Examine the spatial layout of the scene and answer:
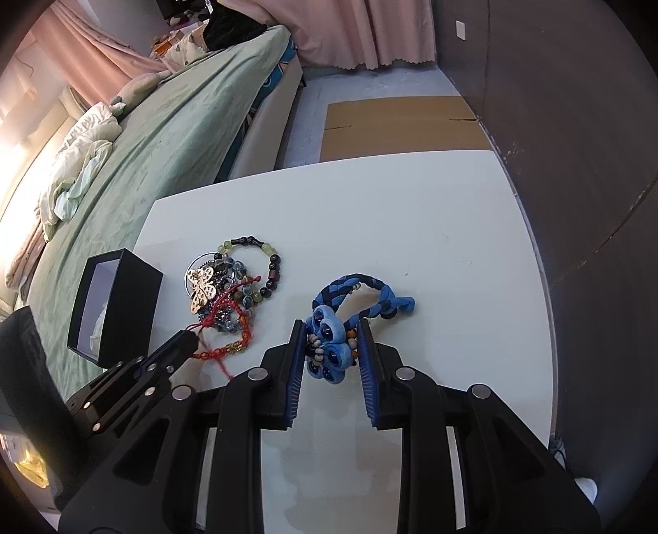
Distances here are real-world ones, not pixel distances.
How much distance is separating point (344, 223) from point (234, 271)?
3.99 inches

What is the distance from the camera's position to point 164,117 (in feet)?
1.796

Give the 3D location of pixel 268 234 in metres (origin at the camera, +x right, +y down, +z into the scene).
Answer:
(-0.056, -0.026, 0.224)

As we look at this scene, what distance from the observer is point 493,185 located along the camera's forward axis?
185mm

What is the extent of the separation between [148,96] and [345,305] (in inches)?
70.60

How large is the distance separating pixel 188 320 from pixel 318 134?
1.017 m

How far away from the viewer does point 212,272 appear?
199 mm

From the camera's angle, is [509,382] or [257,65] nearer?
[509,382]

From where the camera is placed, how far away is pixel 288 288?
19.5 centimetres

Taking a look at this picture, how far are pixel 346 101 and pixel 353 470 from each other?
4.473 ft

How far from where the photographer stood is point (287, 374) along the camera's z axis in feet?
0.266

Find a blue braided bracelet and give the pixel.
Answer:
[364, 296]

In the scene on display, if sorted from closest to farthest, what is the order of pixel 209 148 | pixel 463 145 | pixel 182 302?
pixel 182 302
pixel 209 148
pixel 463 145

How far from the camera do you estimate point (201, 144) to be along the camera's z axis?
17.31 inches

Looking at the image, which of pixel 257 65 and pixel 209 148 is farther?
pixel 257 65

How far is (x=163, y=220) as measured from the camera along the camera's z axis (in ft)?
0.929

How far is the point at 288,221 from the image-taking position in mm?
224

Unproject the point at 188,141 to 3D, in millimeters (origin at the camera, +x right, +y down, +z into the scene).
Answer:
(-285, -246, 412)
